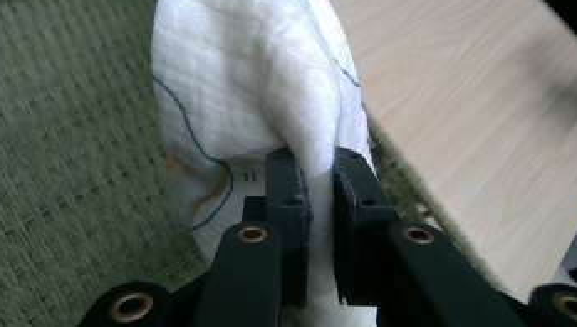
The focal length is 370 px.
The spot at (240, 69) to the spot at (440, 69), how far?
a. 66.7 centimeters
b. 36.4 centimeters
b. 36.4 centimeters
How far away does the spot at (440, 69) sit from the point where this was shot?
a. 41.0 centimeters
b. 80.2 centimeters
a. 41.0 centimeters
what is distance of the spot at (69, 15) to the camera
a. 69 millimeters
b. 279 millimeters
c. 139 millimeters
b. 279 millimeters
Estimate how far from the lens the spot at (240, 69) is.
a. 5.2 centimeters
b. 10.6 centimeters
b. 10.6 centimeters
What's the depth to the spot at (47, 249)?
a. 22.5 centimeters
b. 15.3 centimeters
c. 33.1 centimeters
a. 22.5 centimeters
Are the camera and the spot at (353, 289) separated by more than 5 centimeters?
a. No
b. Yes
b. Yes
